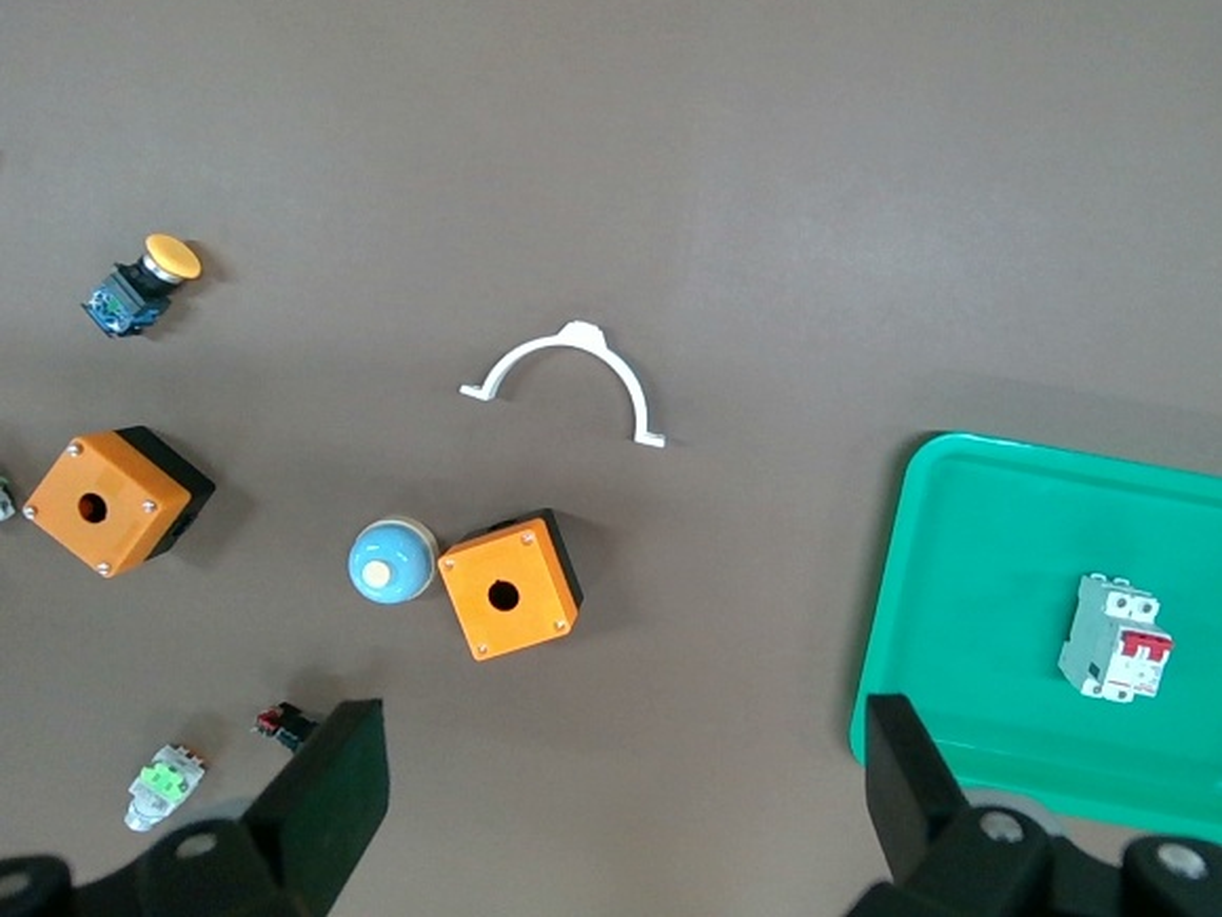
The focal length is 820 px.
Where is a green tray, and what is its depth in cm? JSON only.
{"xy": [999, 528], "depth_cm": 60.0}
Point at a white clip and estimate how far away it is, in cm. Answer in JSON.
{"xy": [578, 336], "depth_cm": 58.5}
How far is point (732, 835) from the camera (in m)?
0.644
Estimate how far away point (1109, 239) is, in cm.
56.8
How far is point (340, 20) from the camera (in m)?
0.578
